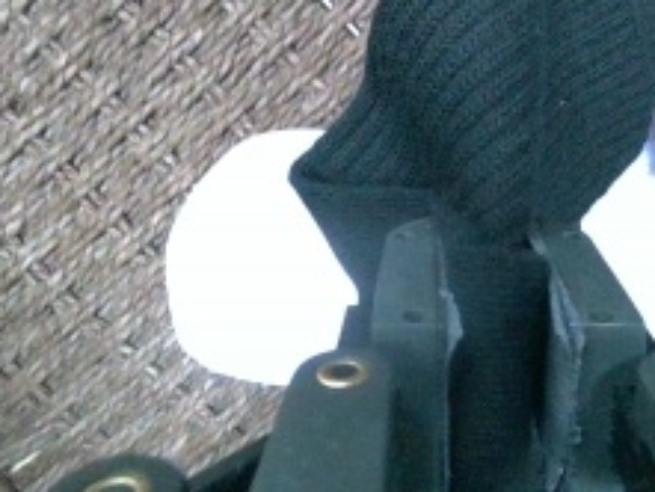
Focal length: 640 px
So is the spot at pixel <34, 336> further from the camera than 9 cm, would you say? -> yes
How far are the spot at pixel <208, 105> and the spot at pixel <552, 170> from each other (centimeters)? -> approx. 13.2 cm
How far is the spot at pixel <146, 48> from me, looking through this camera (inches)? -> approx. 8.2 in
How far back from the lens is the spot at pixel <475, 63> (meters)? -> approx. 0.098 m
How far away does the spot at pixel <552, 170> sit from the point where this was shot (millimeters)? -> approx. 109 mm
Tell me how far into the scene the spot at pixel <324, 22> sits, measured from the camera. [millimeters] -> approx. 205 mm
